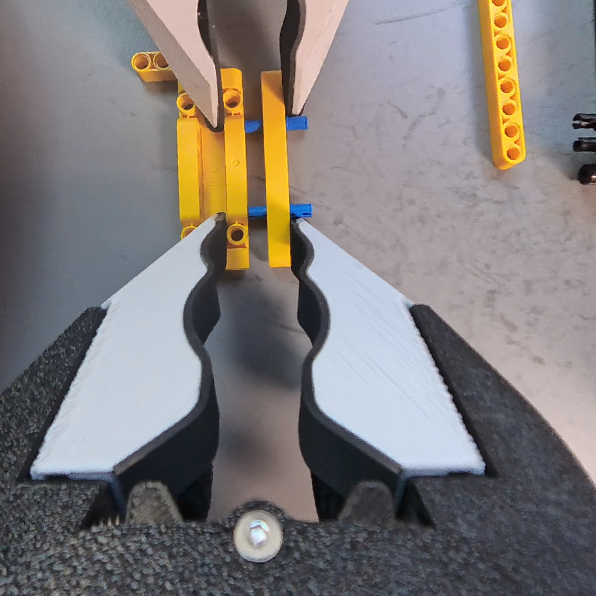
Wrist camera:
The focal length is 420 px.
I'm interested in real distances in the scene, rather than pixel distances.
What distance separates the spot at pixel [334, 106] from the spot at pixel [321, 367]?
0.113 metres
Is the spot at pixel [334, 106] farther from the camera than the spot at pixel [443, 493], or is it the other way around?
The spot at pixel [334, 106]
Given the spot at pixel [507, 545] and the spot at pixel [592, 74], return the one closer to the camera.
The spot at pixel [507, 545]
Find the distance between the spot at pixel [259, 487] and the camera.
0.156 metres
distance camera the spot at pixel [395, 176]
0.157 metres
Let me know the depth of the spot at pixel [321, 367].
0.082 metres
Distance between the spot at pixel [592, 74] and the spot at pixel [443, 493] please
0.171 metres
